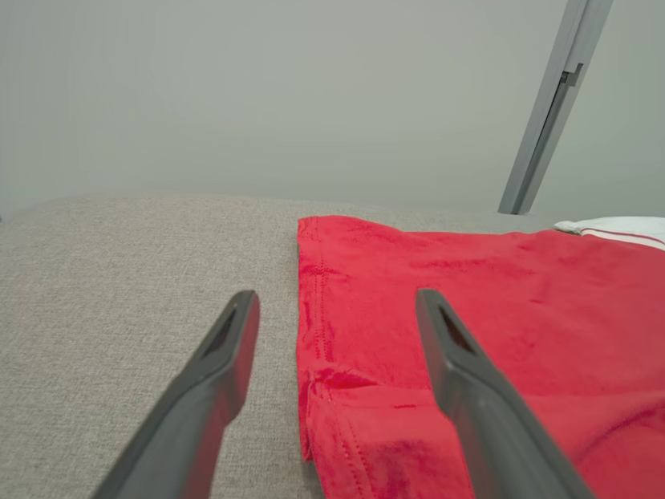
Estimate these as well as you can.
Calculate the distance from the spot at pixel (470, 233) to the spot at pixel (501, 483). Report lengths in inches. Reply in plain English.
Straight-line distance, the spot at pixel (470, 233) to the spot at pixel (501, 483): 13.5 inches.

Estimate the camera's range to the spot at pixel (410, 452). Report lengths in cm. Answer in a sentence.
The spot at pixel (410, 452) is at a depth of 14.6 centimeters.

